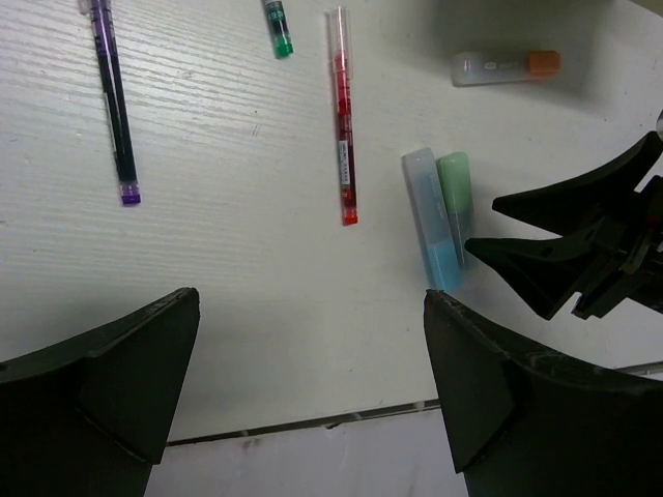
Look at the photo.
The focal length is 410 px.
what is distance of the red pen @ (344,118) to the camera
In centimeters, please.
27.3cm.
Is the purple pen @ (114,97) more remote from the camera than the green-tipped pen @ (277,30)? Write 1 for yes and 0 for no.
0
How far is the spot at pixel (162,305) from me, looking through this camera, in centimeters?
12.2cm.
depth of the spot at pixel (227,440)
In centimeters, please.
27.4cm.
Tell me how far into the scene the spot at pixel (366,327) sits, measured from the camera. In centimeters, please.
31.8cm.
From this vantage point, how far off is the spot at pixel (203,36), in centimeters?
23.0cm.
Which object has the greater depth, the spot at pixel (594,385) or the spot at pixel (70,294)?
The spot at pixel (70,294).
